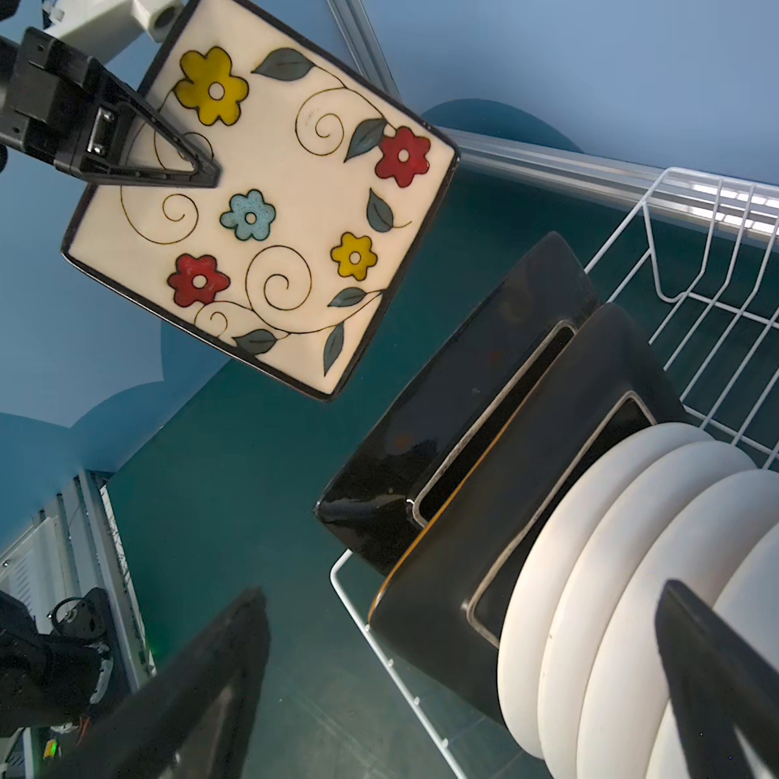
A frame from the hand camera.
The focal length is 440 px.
how far do I still have to push forward to be even with the outermost square plate located at (269,261)
(Unit: cm) 25.1 cm
In the image from the wrist camera, what shift lines the gripper up on the outermost square plate located at (269,261) in cm? left: 13.4 cm, up: 0.9 cm
